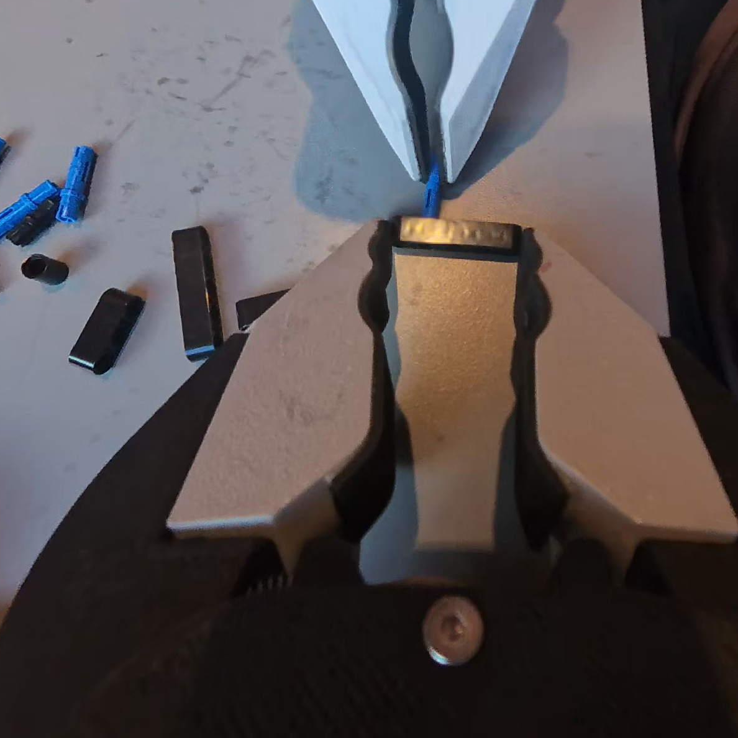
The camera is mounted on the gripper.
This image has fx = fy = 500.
When you look at this photo, can you tell me which of the two, the point at x=621, y=340 or the blue pin @ x=432, y=194, is positioned farther away from the camera that took it? Use a full sentence. -> Checking the point at x=621, y=340 against the blue pin @ x=432, y=194, the farther from the camera turns out to be the blue pin @ x=432, y=194.
When you look at this photo, can you tell me which of the two, the point at x=333, y=15 or the point at x=257, y=314, is positioned farther away from the camera that took it? Use a full sentence. -> Checking the point at x=333, y=15 against the point at x=257, y=314, the farther from the camera turns out to be the point at x=257, y=314.
When you look at this photo, can you tell me which of the two, the point at x=341, y=277 or the short black beam @ x=456, y=235, is positioned farther away from the camera that took it? Use a full sentence. -> Checking the point at x=341, y=277 against the short black beam @ x=456, y=235, the farther from the camera turns out to be the short black beam @ x=456, y=235.
When you look at this photo, can you tell me which of the two, the point at x=87, y=105 or the point at x=361, y=4, is positioned farther away from the camera that took it? Use a full sentence. -> Checking the point at x=87, y=105 against the point at x=361, y=4, the farther from the camera turns out to be the point at x=87, y=105.
If you measured straight from the blue pin @ x=432, y=194 to the short black beam @ x=456, y=235 with a ruler, what would you get (inches)? Use a full sentence. -> The short black beam @ x=456, y=235 lies at a distance from the blue pin @ x=432, y=194 of about 0.6 inches.
What's the distance from my viewpoint to the point at x=312, y=315 (inches)? Use a full sentence. -> The point at x=312, y=315 sits 4.0 inches from the camera.
